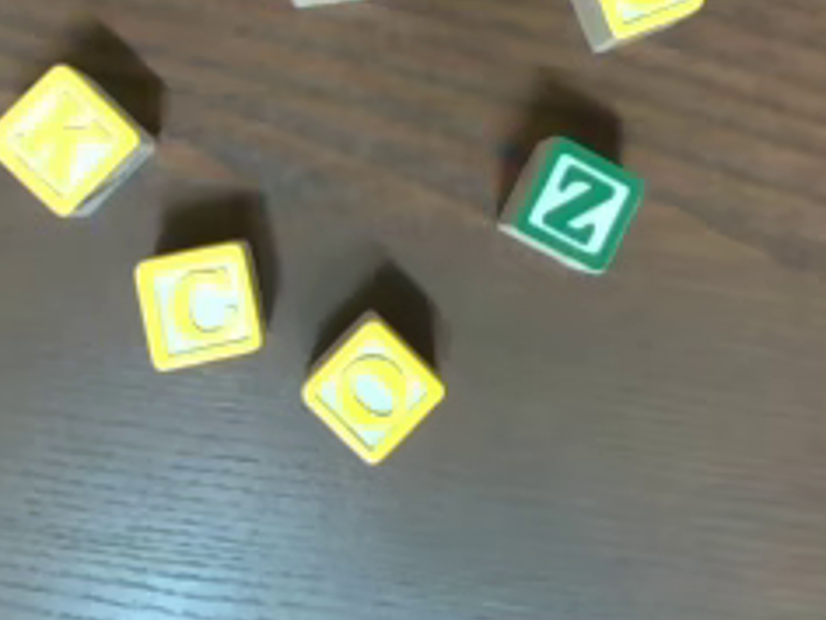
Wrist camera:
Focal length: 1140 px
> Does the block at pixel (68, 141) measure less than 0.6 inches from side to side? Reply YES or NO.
NO
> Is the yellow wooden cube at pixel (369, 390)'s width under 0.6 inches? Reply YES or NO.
NO
